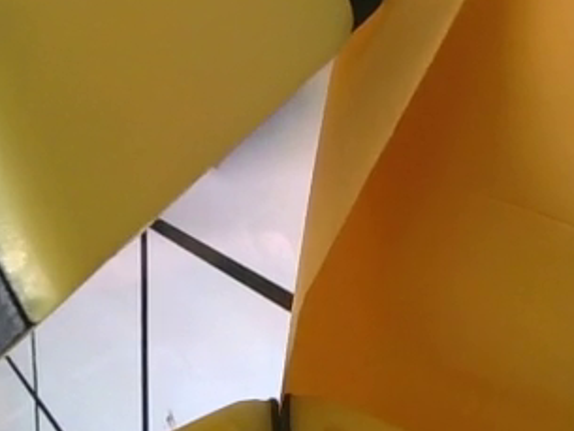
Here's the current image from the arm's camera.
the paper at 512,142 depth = 9cm
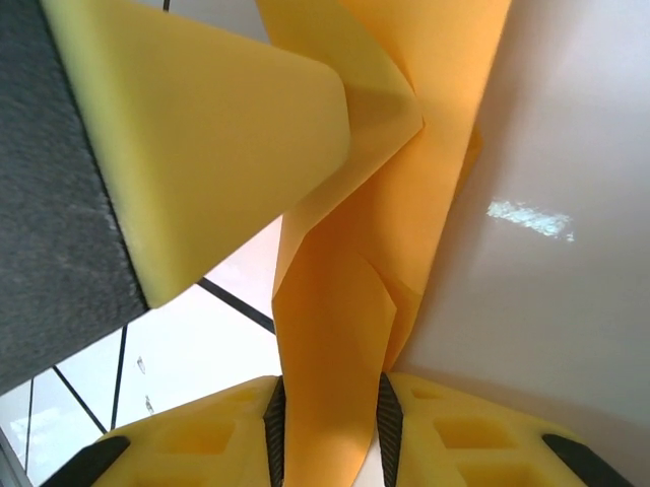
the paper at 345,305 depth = 9cm
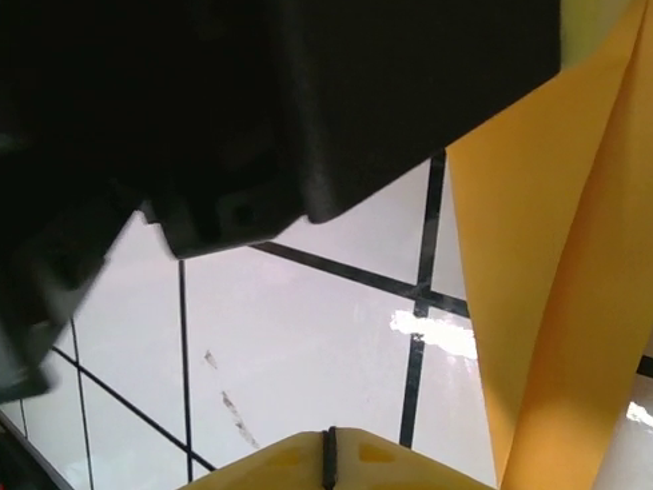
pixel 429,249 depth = 12cm
